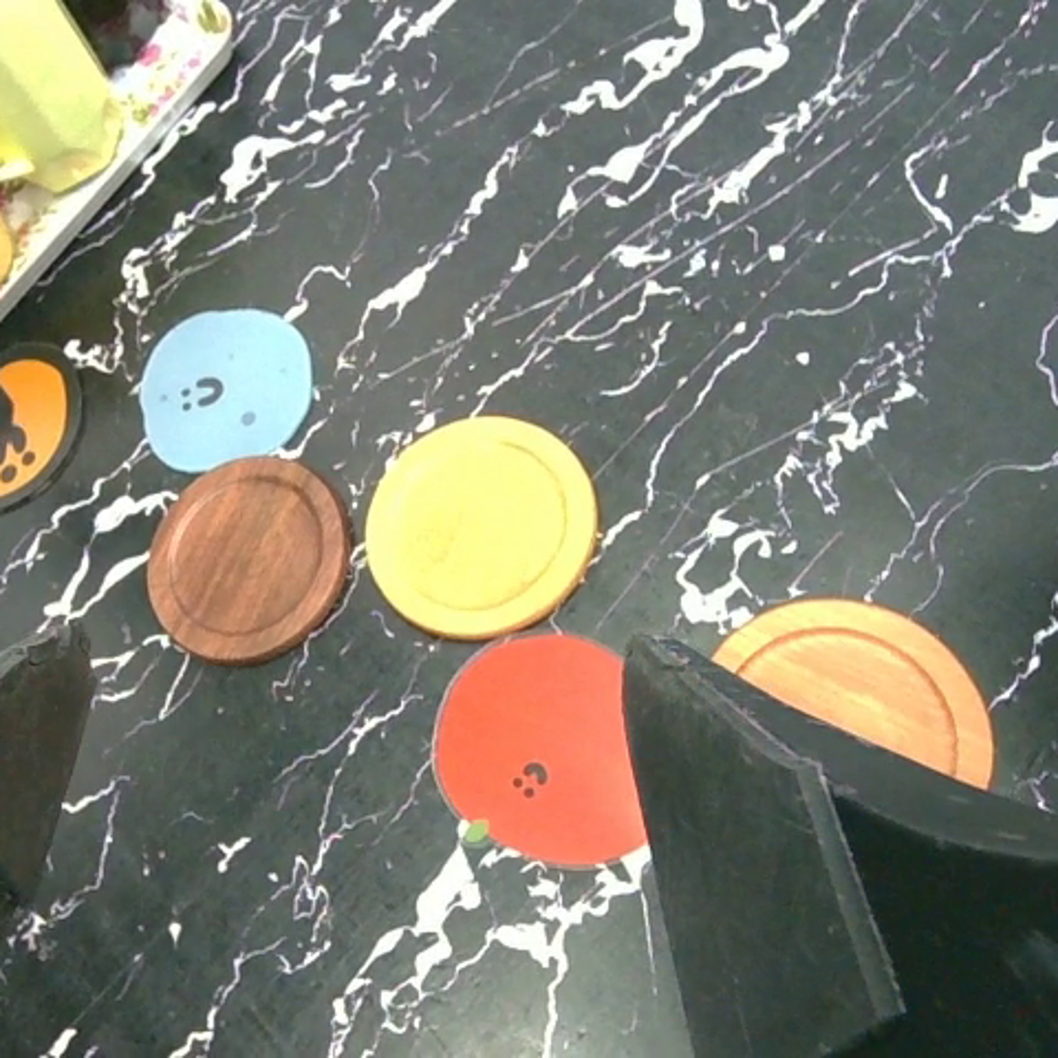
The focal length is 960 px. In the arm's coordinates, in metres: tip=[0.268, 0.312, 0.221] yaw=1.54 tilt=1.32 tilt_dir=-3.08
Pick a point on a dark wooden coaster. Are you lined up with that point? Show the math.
Dark wooden coaster: pixel (250, 549)
Where the gripper would land if lowered straight down: (561, 823)
Gap right in the picture ≈ -0.118 m
Gap up in the picture ≈ 0.112 m
Picture right, in the arm's axes = (cos(yaw), sin(yaw)) = (cos(1.54), sin(1.54)) = (0.031, 1.000)
Picture up, in the arm's axes = (-sin(yaw), cos(yaw)) = (-1.000, 0.031)
Move = gap right × picture right + gap up × picture up = -0.118 × (0.031, 1.000) + 0.112 × (-1.000, 0.031) = (-0.116, -0.115) m
Goal = tip + move = (0.268, 0.312) + (-0.116, -0.115) = (0.152, 0.197) m
Length of the move = √((-0.116)² + (-0.115)²) = 0.163 m
Lined up (within 0.02 m)? 0.163 ≥ 0.02, so no
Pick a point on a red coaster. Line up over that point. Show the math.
Red coaster: pixel (536, 781)
Where the gripper would land if lowered straight down: (561, 823)
Gap right in the picture ≈ -0.007 m
Gap up in the picture ≈ 0.014 m
Picture right, in the arm's axes = (cos(yaw), sin(yaw)) = (cos(1.54), sin(1.54)) = (0.031, 1.000)
Picture up, in the arm's axes = (-sin(yaw), cos(yaw)) = (-1.000, 0.031)
Move = gap right × picture right + gap up × picture up = -0.007 × (0.031, 1.000) + 0.014 × (-1.000, 0.031) = (-0.014, -0.007) m
Goal = tip + move = (0.268, 0.312) + (-0.014, -0.007) = (0.254, 0.305) m
Length of the move = √((-0.014)² + (-0.007)²) = 0.016 m
Already lined up (within 0.02 m)? 0.016 < 0.02, so yes
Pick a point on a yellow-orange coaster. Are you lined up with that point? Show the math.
Yellow-orange coaster: pixel (483, 505)
Where the gripper would land if lowered straight down: (561, 823)
Gap right in the picture ≈ -0.019 m
Gap up in the picture ≈ 0.117 m
Picture right, in the arm's axes = (cos(yaw), sin(yaw)) = (cos(1.54), sin(1.54)) = (0.031, 1.000)
Picture up, in the arm's axes = (-sin(yaw), cos(yaw)) = (-1.000, 0.031)
Move = gap right × picture right + gap up × picture up = -0.019 × (0.031, 1.000) + 0.117 × (-1.000, 0.031) = (-0.118, -0.015) m
Goal = tip + move = (0.268, 0.312) + (-0.118, -0.015) = (0.150, 0.297) m
Length of the move = √((-0.118)² + (-0.015)²) = 0.119 m
Lined up (within 0.02 m)? 0.119 ≥ 0.02, so no
